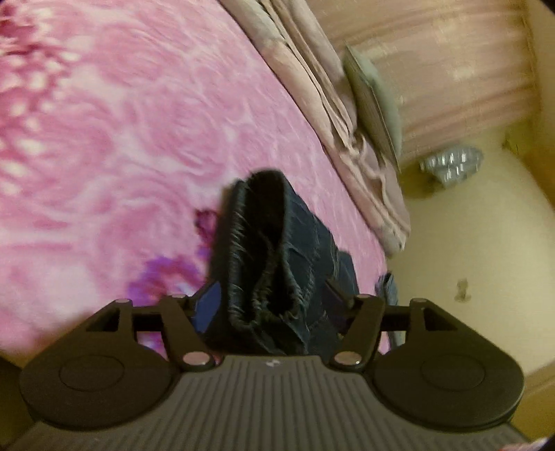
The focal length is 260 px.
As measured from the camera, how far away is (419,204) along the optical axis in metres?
2.160

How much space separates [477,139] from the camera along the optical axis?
6.263 feet

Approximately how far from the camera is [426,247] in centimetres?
189.2

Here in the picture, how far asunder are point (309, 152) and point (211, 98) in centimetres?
38.0

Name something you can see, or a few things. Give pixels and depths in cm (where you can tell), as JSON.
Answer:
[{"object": "beige folded sheet", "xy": [312, 87], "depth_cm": 66.0}, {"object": "dark blue denim jeans", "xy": [278, 250]}]

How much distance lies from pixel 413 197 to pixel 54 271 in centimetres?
261.9

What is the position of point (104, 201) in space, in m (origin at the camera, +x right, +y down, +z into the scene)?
(-0.110, -0.013, 0.144)

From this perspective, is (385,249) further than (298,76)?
Yes

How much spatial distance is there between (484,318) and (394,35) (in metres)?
2.126

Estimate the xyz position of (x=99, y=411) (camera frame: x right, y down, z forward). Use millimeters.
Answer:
(-37, 40, 34)

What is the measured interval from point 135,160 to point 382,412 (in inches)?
8.12

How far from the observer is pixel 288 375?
2.14 inches

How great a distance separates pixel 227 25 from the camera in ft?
1.495

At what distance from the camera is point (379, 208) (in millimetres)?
1008

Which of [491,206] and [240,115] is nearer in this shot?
[240,115]

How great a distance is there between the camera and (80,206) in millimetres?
127

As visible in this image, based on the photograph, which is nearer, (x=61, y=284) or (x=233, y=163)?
(x=61, y=284)

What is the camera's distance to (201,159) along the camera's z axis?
0.825 ft
